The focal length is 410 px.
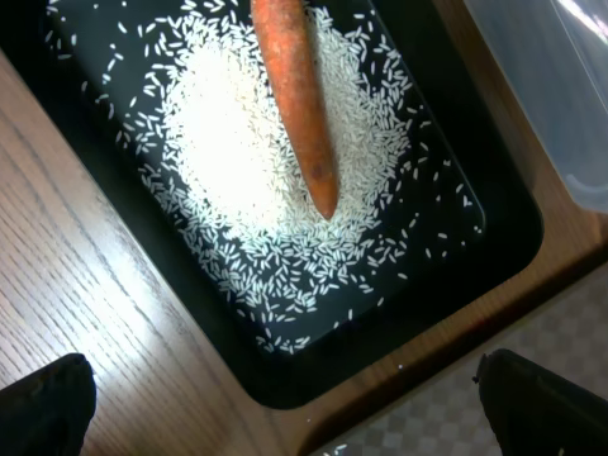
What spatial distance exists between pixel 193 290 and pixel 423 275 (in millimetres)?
143

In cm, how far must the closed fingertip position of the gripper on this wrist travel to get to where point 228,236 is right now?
15.8

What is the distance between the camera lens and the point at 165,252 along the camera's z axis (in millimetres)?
234

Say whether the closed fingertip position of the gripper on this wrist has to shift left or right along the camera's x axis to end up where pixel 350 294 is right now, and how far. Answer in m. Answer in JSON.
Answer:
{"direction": "right", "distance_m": 0.034}

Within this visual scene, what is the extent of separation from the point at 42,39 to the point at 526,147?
0.950ft

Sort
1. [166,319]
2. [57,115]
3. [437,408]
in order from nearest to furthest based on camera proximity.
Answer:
1. [57,115]
2. [166,319]
3. [437,408]

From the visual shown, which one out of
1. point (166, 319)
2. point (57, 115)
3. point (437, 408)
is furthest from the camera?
point (437, 408)

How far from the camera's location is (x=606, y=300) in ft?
0.93

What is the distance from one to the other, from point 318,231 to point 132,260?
0.11 meters

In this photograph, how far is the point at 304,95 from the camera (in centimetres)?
21.8

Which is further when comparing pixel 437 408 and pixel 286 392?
pixel 437 408

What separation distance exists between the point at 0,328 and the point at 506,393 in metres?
0.28

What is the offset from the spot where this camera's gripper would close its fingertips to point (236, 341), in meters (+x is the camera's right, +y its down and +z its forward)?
(-0.036, 0.036, 0.156)

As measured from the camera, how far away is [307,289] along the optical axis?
0.26m

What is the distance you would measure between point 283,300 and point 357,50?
0.507 feet

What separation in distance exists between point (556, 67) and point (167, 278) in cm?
22.7

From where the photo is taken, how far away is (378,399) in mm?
278

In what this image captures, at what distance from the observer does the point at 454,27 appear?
0.800 feet

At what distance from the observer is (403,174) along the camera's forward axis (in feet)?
0.82

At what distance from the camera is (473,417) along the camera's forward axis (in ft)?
0.94

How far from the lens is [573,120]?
0.22m

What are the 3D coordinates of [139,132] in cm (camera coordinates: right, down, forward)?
(-9.4, -5.5, 23.0)

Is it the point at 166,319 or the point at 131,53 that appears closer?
the point at 131,53

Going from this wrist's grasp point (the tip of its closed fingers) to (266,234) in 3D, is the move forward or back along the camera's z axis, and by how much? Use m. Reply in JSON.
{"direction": "forward", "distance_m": 0.153}

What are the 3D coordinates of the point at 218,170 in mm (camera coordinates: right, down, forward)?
(-50, -34, 238)

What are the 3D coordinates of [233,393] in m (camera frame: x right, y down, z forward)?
(-0.046, 0.108, 0.266)

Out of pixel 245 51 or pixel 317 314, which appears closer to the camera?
pixel 245 51
